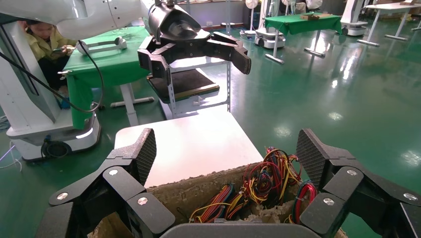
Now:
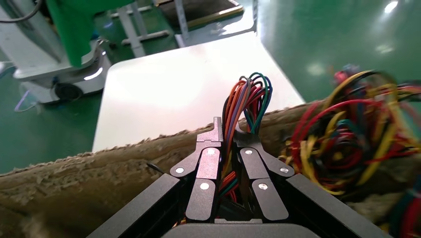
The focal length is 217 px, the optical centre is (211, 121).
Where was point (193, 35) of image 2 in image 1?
[179, 105]
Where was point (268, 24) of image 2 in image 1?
[238, 96]
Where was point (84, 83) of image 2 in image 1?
[74, 141]
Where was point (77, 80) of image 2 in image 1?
[68, 138]
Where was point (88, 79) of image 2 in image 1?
[79, 138]
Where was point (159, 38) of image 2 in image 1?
[144, 103]
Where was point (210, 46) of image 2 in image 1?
[197, 119]
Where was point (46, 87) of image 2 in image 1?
[36, 144]
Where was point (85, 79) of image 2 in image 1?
[76, 137]
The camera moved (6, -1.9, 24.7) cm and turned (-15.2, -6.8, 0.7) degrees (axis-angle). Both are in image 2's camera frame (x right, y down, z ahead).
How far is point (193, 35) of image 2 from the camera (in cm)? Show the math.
Same point in image 1: (179, 105)
Lens distortion: small
With the camera's turn undone = (179, 105) rotated by (15.2, 6.8, -0.7) degrees = (203, 45)
Parallax in x = 203 - 193 = 10 px
Pixels from centre = 203 - 211 = -8 px
Depth = (focal length * move right - pixels from centre * move ahead) / parallax = (217 * 6 - (-8) * 24.7) / 10 = (1302 - (-197.6)) / 10 = 1499.6 / 10 = 150.0 cm
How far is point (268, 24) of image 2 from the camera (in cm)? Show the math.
Same point in image 1: (238, 96)
Lens distortion: small
With the camera's turn undone = (238, 96) rotated by (15.2, 6.8, -0.7) degrees = (267, 32)
Parallax in y = 32 - 24 = 8 px, too small to triangulate
Estimated depth ≈ 213.0 cm
